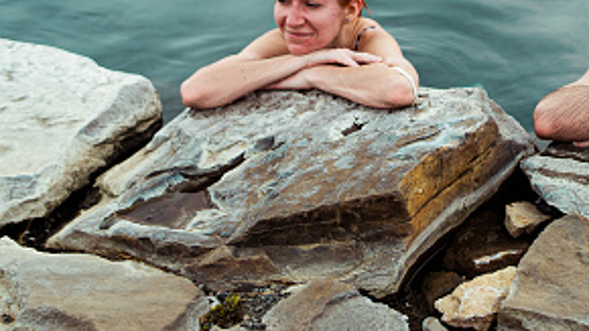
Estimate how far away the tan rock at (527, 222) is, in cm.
400.4
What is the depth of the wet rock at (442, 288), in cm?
369.3
